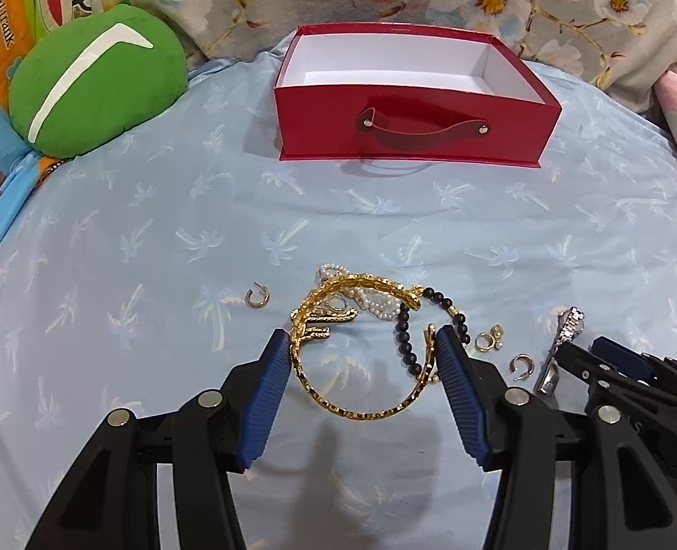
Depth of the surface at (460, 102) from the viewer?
0.290 m.
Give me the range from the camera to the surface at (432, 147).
0.325 m.
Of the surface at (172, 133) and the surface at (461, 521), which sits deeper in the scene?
The surface at (172, 133).
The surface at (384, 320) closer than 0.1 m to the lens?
No.
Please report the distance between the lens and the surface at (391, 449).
0.181 m.
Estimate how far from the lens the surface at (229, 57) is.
0.542 m.
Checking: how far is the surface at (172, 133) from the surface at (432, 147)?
0.358 m.
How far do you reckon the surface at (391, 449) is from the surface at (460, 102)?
0.317 m.
